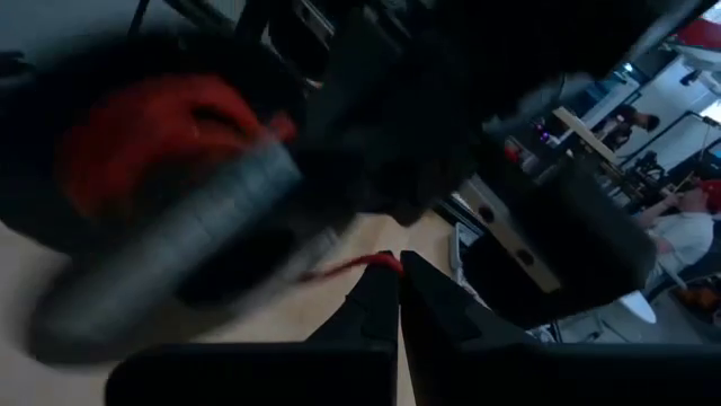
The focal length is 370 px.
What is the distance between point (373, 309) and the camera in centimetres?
6.8

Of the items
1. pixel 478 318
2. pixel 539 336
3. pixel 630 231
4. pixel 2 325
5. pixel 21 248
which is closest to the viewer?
pixel 478 318

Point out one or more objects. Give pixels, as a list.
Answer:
- red wire (384, 259)

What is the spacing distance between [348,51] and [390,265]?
0.261 ft

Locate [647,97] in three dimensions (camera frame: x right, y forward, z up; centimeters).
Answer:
(308.5, 394.5, 116.6)

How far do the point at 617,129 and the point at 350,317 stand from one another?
3298 mm

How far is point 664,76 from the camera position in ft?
12.99

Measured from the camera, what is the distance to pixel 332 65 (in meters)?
0.13

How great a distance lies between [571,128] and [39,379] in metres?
2.81

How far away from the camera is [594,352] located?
0.115 feet

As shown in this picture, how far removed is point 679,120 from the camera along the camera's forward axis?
3.65 metres

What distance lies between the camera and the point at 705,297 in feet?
13.16

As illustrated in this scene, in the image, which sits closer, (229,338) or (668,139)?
(229,338)

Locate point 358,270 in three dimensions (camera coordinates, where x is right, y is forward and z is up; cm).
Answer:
(-0.6, 45.3, -8.0)

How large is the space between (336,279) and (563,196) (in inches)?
12.95

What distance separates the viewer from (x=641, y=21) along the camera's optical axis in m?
0.10

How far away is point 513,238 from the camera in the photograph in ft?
0.42

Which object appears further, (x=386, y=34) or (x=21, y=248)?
(x=21, y=248)
